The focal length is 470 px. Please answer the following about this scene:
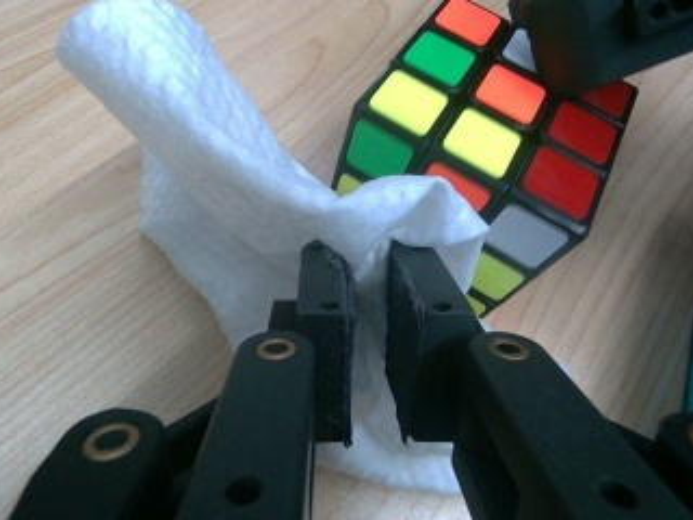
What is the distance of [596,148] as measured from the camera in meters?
0.113

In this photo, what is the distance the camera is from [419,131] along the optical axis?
0.110 m

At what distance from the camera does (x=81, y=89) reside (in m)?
0.160

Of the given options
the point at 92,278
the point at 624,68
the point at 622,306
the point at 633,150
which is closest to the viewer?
the point at 624,68

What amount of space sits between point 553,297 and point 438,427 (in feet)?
0.340

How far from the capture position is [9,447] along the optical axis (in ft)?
0.358

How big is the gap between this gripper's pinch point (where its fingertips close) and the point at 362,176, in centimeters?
3.3

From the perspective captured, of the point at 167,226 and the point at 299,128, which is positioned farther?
the point at 299,128

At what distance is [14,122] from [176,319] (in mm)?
90

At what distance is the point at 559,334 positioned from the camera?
0.499 feet

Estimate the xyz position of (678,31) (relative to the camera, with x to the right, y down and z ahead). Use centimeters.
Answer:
(6.9, -4.7, 10.1)

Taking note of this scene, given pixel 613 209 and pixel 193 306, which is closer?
pixel 193 306

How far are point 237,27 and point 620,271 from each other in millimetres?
171

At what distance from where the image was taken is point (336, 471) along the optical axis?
116 millimetres

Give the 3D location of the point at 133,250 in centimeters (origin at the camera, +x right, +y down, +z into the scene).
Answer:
(-6.4, -0.3, 13.7)

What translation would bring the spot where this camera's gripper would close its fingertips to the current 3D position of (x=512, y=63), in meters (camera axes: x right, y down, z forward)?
(0.038, -0.057, 0.006)

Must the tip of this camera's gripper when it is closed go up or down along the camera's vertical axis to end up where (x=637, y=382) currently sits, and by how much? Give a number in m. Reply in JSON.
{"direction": "down", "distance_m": 0.030}

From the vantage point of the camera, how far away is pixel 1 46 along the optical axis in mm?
162

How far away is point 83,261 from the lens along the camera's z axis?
0.133 m

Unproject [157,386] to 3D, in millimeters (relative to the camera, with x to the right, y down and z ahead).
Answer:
(-50, 34, 122)

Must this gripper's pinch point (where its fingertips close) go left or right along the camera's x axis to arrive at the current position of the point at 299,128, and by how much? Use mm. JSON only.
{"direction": "left", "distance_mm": 20}

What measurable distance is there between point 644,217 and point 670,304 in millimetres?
35

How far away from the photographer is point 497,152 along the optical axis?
4.30 inches

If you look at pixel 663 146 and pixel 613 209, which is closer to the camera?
pixel 613 209

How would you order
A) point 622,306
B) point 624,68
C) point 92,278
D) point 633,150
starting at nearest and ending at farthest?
point 624,68 → point 92,278 → point 622,306 → point 633,150
